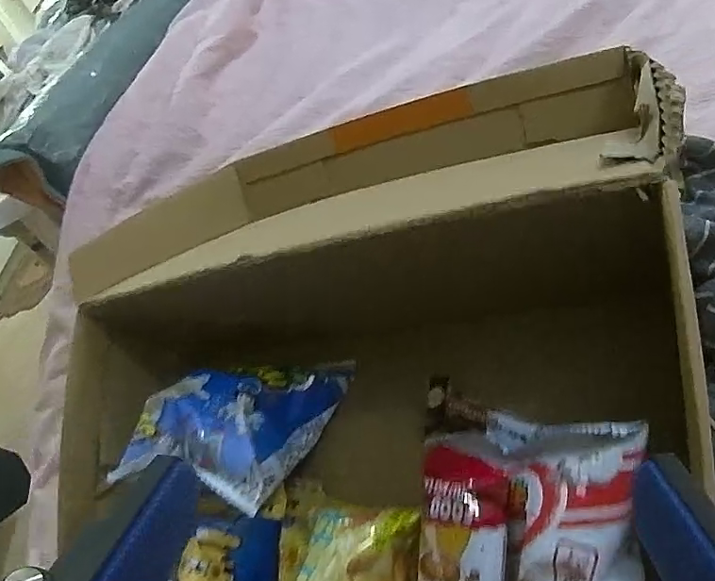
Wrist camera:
Question: Could you check if the red-and-white packets at [533, 552] is closer to the camera than 40 cm?
a) Yes
b) No
Answer: a

Question: Could you check if the yellow packet at [354, 580] is closer to the camera than 40 cm?
a) No
b) Yes
Answer: b

Question: Could you check if the blue packets at [241, 439] is closer to the camera than 57 cm?
a) Yes
b) No
Answer: a

Question: Could you check if the point at [694, 395] is closer to the camera than 8.3 cm?
a) No
b) Yes
Answer: a

Question: Could you check if the point at [609, 66] is closer to the camera than 12 cm?
a) Yes
b) No
Answer: b

Question: Could you check if the point at [21, 395] is closer to the camera than 290 cm?
a) Yes
b) No
Answer: a

Question: From the camera, how far is the point at [674, 7]?
a) 41.5 cm
b) 23.3 cm
Answer: a

